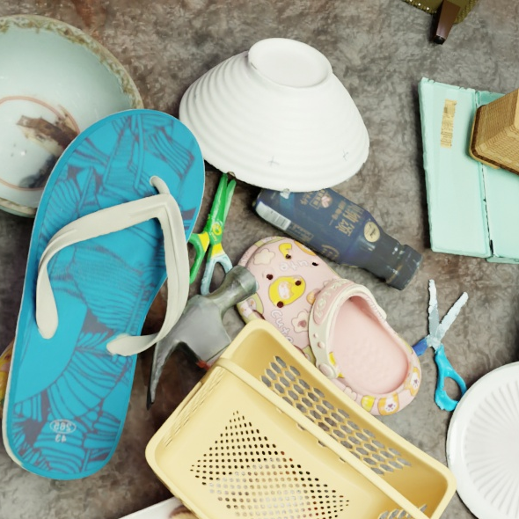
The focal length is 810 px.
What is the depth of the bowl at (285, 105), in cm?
71.7
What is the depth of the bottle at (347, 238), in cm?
73.8
